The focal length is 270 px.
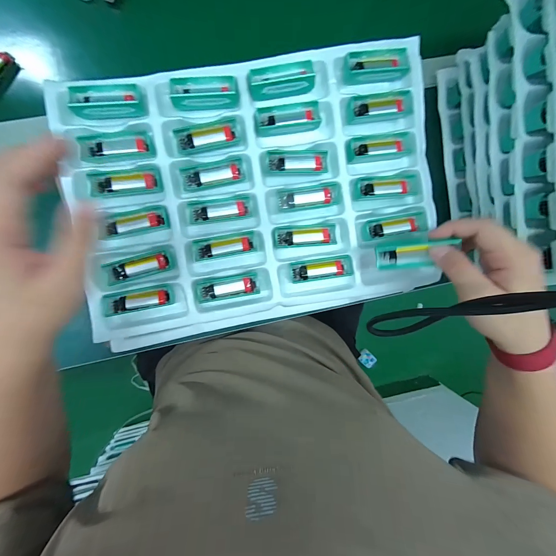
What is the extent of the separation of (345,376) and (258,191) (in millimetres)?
260

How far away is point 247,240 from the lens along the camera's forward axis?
1.143ft

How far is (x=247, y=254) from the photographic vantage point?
35.3 centimetres

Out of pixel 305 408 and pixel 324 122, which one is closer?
pixel 305 408

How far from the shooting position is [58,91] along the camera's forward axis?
0.310 m

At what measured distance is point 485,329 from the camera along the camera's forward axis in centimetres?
25.1

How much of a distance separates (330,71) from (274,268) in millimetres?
256

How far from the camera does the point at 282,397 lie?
10.95 inches

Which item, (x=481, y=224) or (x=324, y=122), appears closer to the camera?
(x=481, y=224)

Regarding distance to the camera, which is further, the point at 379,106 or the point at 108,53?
the point at 108,53

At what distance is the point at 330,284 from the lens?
1.178 ft

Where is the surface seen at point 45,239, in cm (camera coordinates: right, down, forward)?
(-16.3, -2.7, 18.6)

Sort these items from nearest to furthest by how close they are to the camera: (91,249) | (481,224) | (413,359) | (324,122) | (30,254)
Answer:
1. (30,254)
2. (481,224)
3. (91,249)
4. (324,122)
5. (413,359)

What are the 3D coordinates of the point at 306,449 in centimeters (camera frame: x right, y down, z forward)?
(2.5, 15.2, 23.6)

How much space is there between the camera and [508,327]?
0.240m

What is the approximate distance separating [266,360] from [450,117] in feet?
1.413

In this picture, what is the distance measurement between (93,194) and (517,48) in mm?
499

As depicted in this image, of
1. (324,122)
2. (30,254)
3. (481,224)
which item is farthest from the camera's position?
(324,122)

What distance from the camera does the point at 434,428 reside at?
1.198 metres

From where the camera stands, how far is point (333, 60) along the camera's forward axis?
0.330 m

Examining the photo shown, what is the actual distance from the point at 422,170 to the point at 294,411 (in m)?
0.344

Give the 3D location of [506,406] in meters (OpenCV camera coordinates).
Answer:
(0.252, 0.142, 0.292)

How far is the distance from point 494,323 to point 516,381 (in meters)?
0.088
